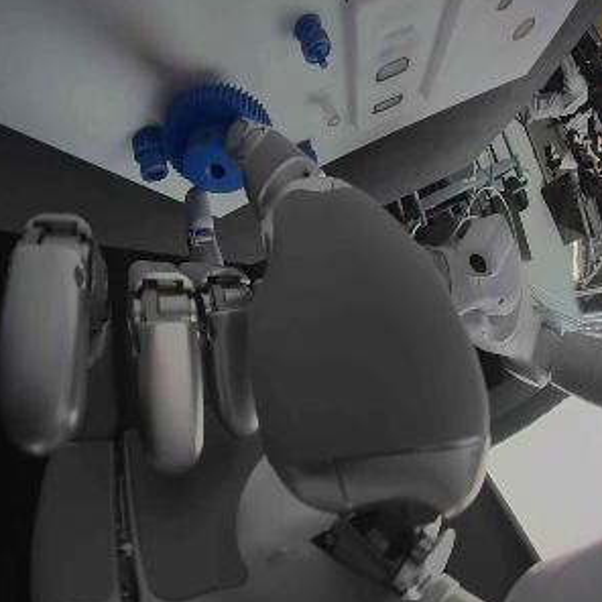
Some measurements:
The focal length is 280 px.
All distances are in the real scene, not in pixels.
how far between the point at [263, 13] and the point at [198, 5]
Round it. 3 centimeters
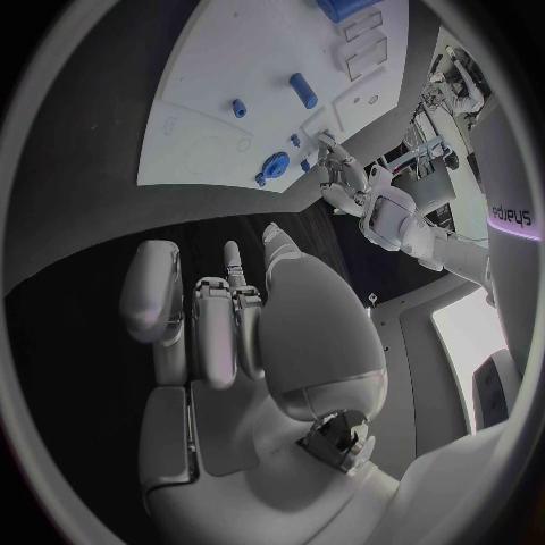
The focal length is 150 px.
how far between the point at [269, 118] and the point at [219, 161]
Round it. 9 centimeters
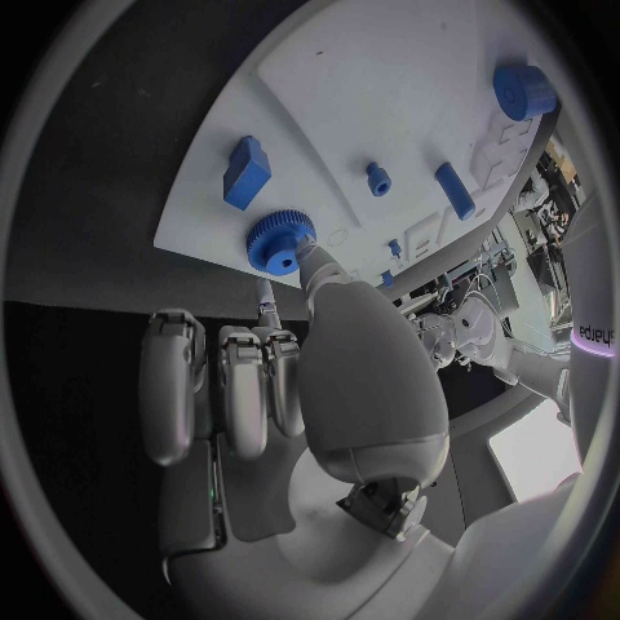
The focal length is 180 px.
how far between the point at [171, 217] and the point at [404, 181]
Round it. 16 centimeters
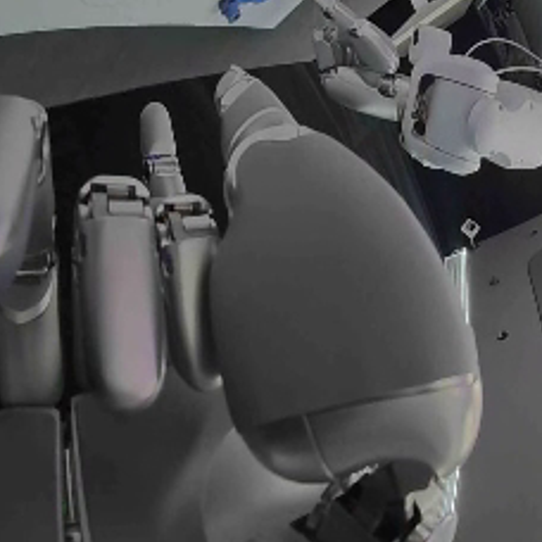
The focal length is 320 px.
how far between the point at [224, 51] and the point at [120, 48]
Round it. 20 centimeters
